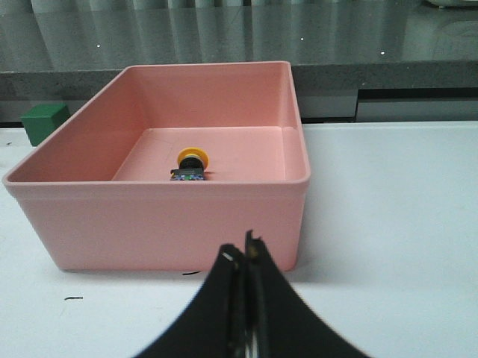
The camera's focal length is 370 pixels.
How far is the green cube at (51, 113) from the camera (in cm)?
53.9
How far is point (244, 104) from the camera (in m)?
0.559
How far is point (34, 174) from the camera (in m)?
0.322
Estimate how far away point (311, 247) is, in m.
0.351
